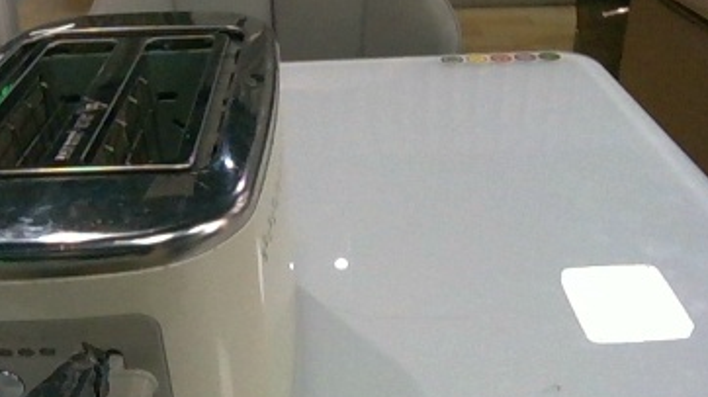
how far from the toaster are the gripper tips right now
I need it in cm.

19.7 cm.

